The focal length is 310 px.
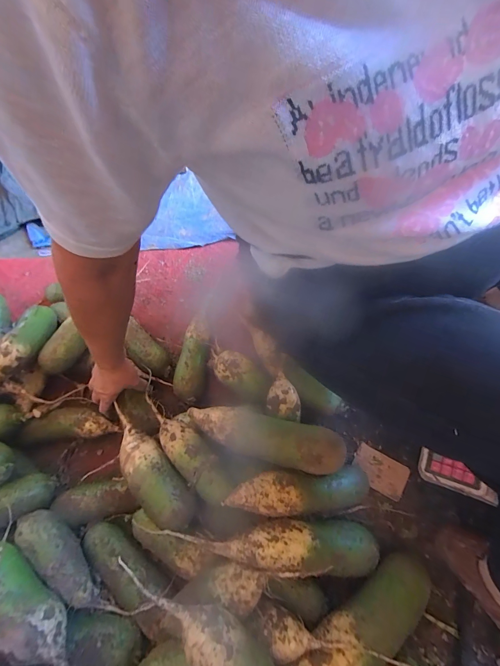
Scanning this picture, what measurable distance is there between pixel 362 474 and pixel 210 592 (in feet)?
0.93

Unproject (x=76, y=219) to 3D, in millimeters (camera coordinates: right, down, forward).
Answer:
(-130, -85, 231)

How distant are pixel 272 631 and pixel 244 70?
0.56m

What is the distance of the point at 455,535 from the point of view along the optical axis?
46.7cm

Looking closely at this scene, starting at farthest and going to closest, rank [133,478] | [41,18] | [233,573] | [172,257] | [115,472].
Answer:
1. [172,257]
2. [115,472]
3. [133,478]
4. [233,573]
5. [41,18]

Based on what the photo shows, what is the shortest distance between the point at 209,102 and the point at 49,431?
0.62 metres

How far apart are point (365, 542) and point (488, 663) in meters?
0.24

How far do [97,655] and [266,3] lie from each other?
658 mm

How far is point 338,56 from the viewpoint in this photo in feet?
0.45

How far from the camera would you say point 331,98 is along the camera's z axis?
0.15 m

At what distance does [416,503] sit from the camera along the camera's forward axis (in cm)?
53.4

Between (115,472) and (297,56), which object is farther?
(115,472)

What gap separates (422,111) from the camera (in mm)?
154

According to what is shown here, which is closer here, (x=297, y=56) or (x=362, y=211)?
(x=297, y=56)

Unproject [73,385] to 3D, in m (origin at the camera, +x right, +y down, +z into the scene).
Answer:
(-0.388, 0.116, 0.677)

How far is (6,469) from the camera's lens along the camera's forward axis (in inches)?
18.02

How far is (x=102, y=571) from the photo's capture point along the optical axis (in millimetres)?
460

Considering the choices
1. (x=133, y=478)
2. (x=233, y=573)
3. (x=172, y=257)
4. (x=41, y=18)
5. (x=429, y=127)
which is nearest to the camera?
(x=41, y=18)

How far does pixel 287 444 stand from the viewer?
1.525 feet

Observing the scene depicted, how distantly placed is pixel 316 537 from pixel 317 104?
19.31 inches

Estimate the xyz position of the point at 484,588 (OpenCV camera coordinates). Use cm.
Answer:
(32.7, 35.6, 42.8)

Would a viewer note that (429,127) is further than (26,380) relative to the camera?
No

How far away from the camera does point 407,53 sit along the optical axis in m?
0.14
